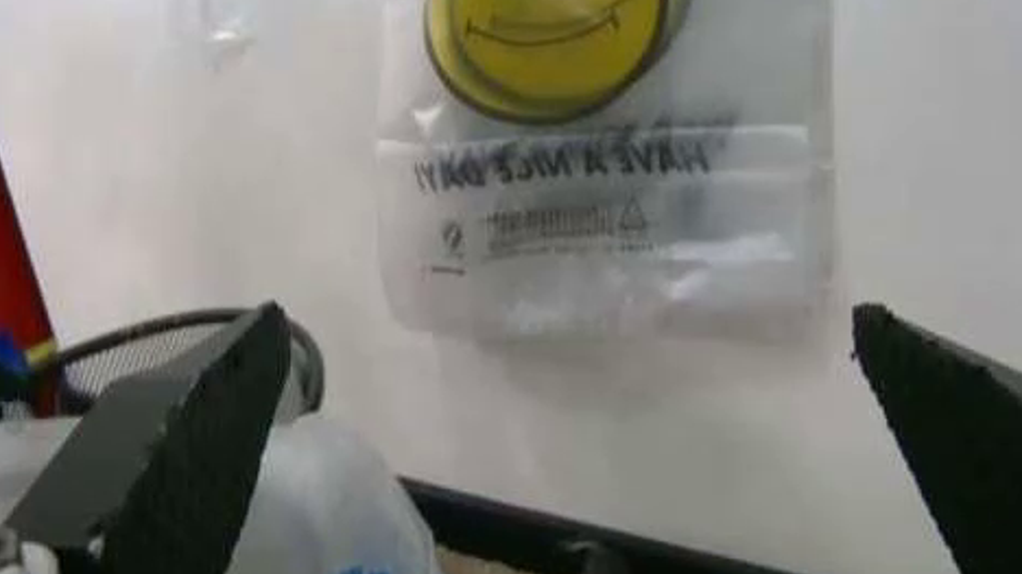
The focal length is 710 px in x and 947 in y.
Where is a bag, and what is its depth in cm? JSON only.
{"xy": [605, 145], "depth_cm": 46.7}
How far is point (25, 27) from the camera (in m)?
0.761
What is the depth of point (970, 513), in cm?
9.9
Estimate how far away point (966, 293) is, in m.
0.432
